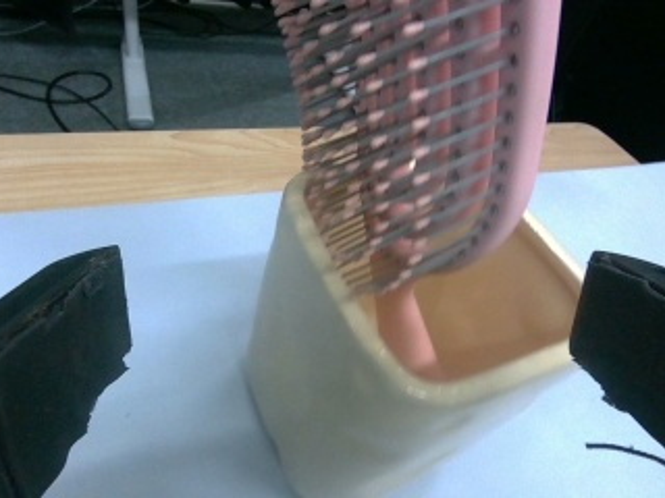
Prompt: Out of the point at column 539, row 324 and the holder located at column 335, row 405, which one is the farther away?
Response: the point at column 539, row 324

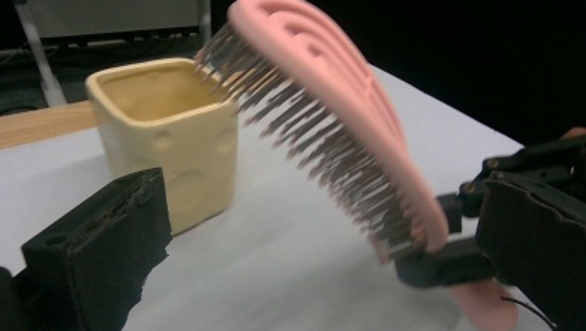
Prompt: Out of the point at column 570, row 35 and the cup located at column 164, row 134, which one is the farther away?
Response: the point at column 570, row 35

